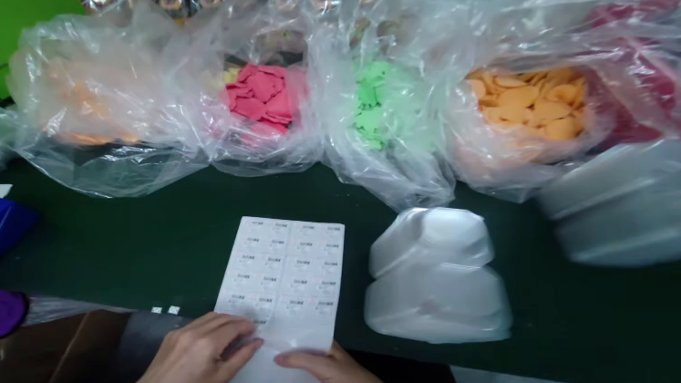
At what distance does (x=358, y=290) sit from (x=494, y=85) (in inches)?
24.57

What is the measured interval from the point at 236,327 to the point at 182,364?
0.073 metres

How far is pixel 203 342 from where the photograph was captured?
0.231 m

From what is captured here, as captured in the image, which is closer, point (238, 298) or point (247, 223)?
point (238, 298)

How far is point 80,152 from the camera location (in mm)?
515

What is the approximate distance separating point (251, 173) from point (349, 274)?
10.84 inches

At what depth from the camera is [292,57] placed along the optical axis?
2.551 ft

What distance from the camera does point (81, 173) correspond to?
463 mm

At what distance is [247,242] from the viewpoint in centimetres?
42.2

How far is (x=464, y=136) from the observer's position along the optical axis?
0.529 meters

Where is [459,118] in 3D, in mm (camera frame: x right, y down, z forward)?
(165, -136, 530)

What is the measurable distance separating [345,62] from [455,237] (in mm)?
394

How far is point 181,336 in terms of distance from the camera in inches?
9.27

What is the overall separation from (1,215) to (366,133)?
64.5 centimetres

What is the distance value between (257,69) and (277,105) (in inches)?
4.61

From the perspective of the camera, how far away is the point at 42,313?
1.439 ft

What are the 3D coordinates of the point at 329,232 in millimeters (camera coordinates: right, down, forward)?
(-16, 84, 457)

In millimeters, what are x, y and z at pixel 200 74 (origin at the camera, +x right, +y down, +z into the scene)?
(-261, -288, 552)

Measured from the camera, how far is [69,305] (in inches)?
18.71
